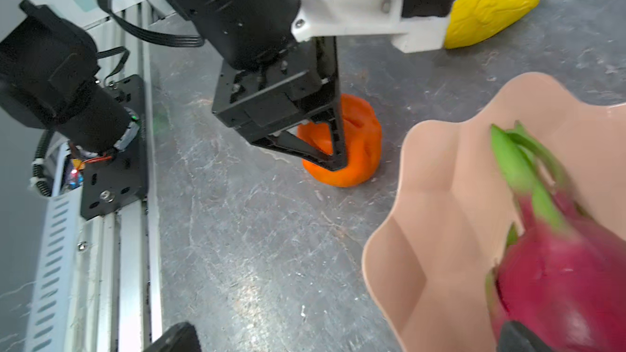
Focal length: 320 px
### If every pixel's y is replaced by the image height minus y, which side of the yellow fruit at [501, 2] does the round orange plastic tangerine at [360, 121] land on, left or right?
left

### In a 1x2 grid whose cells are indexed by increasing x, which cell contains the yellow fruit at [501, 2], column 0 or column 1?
column 1

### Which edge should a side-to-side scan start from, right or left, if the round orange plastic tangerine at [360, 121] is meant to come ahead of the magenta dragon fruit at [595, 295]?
left

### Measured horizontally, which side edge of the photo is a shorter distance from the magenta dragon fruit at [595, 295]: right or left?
right

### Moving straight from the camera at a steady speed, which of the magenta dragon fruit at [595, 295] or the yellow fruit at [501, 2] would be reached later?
the yellow fruit

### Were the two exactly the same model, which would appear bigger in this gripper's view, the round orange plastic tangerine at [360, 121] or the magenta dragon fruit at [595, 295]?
the magenta dragon fruit

